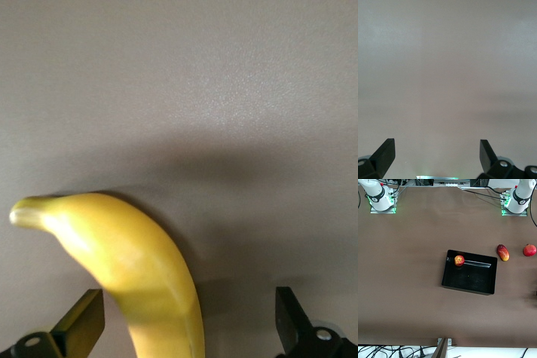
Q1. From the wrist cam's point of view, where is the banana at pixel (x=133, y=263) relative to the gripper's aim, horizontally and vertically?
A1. 2.6 cm left, 2.7 cm up

